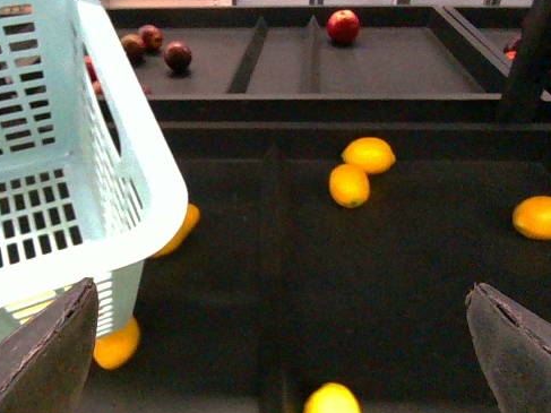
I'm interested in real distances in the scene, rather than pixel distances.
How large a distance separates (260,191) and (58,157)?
37.3 centimetres

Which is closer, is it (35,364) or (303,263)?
(35,364)

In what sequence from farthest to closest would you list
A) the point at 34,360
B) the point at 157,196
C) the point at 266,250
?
the point at 266,250, the point at 157,196, the point at 34,360

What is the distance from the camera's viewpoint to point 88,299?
3.62 inches

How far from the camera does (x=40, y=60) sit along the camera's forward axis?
37.7 cm

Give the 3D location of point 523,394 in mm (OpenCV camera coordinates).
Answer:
(46, 35, 87)

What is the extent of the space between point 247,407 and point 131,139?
36.4 centimetres

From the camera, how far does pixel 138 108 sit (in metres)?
0.253

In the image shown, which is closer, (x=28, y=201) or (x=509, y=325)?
(x=509, y=325)

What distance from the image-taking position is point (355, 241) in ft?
2.358

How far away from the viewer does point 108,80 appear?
0.861 ft

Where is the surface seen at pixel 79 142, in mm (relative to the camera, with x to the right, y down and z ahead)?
(-196, -64, 436)

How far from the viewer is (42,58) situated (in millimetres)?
369

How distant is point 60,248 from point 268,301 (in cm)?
26.0

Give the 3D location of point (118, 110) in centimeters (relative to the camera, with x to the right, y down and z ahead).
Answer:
(-9.0, -5.5, 25.1)

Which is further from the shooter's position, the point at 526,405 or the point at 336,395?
the point at 336,395

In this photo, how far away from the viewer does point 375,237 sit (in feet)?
2.396

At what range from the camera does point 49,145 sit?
17.18 inches

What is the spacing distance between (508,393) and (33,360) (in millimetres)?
88

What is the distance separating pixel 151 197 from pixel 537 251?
2.202 ft

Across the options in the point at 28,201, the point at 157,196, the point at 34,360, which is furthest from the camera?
the point at 28,201

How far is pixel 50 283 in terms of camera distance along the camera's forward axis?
0.179 meters

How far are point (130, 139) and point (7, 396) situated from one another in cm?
18.8
